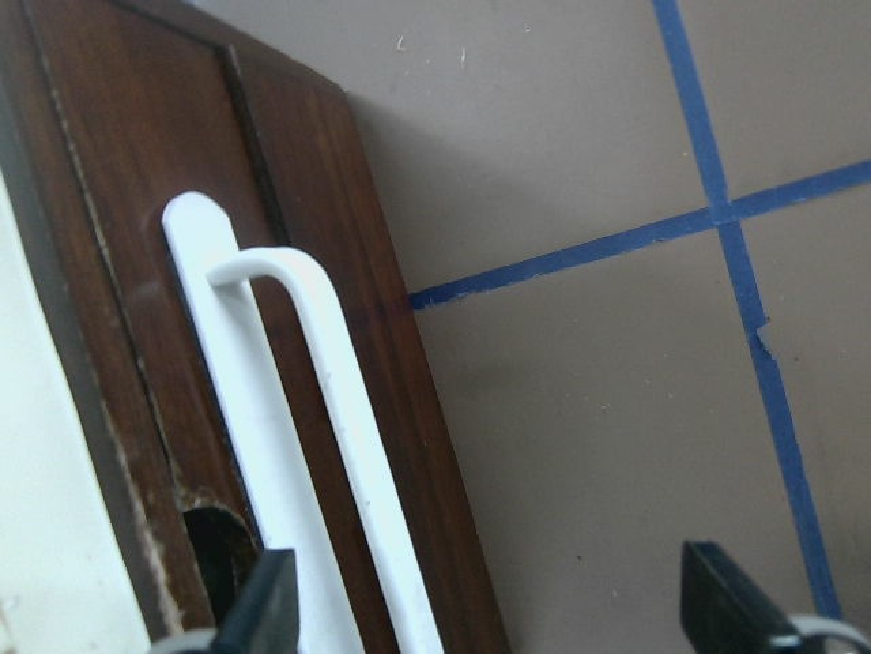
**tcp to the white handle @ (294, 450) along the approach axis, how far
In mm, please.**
32mm

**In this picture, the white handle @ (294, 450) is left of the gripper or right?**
left

